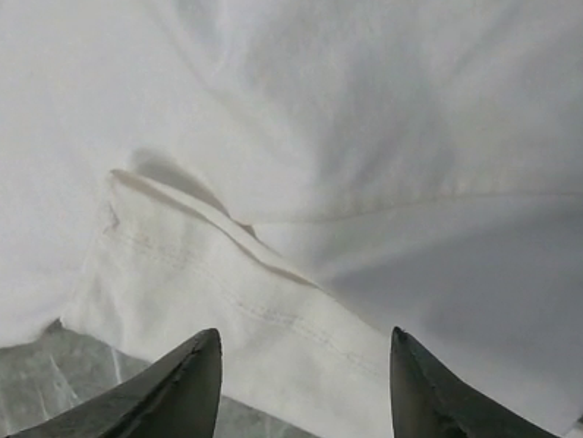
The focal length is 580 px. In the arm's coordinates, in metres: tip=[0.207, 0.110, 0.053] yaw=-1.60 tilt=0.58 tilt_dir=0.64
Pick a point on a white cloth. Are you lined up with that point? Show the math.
White cloth: pixel (456, 122)
Where the gripper would land: (357, 282)
Error right in the image ~ 0.027 m
Error up in the image ~ 0.051 m
Image right, in the arm's axes = (cos(yaw), sin(yaw)) = (cos(-1.60), sin(-1.60)) = (-0.029, -1.000)
Image up, in the arm's axes = (-sin(yaw), cos(yaw)) = (1.000, -0.029)
Move = error right * image right + error up * image up = 0.027 * (-0.029, -1.000) + 0.051 * (1.000, -0.029) = (0.050, -0.028) m
New position = tip + move = (0.207, 0.110) + (0.050, -0.028) = (0.257, 0.082) m
Length of the move = sqrt(0.050**2 + (-0.028)**2) = 0.057 m
Lined up (within 0.02 m)? 0.057 >= 0.02, so no
